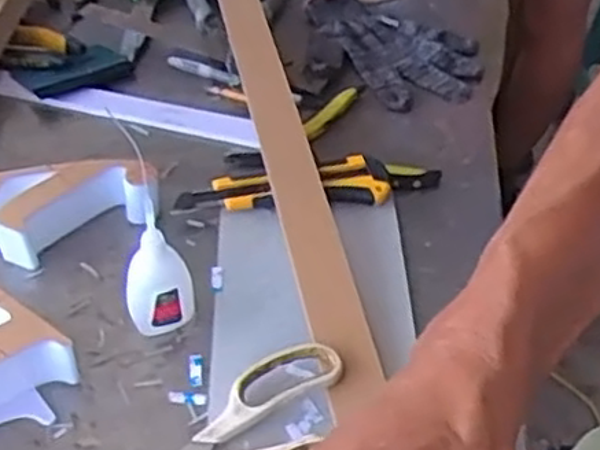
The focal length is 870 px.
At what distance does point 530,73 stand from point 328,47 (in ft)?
2.294

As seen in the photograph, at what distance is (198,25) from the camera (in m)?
0.865

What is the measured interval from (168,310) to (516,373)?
34.4cm

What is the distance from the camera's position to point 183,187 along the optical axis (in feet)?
2.324

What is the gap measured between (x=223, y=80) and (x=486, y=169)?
0.814ft

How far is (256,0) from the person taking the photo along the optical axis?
0.884m

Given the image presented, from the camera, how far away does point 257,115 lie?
0.735 meters

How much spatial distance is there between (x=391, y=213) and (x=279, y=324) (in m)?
0.135

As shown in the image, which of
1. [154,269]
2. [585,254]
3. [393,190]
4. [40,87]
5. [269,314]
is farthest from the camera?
[40,87]

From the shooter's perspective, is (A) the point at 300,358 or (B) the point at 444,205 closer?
(A) the point at 300,358

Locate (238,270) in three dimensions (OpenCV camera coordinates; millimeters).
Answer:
(-45, 33, 638)

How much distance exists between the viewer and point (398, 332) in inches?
23.51

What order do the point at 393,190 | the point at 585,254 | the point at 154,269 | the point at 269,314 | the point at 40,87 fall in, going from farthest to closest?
the point at 40,87 → the point at 393,190 → the point at 269,314 → the point at 154,269 → the point at 585,254

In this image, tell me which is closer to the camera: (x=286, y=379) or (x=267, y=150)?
(x=286, y=379)

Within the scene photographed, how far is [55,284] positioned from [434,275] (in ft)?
0.908

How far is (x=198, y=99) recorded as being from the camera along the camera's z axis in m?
0.787

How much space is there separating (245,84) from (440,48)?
217 mm

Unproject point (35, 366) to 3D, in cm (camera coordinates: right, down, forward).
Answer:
(-16.5, 8.8, 54.4)

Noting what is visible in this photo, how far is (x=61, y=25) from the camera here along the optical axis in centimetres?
86.9

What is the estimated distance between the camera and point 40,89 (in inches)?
30.41

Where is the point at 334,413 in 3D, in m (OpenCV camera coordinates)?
(0.021, 0.117, 0.545)

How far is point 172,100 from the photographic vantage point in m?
0.780

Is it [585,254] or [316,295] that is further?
[316,295]
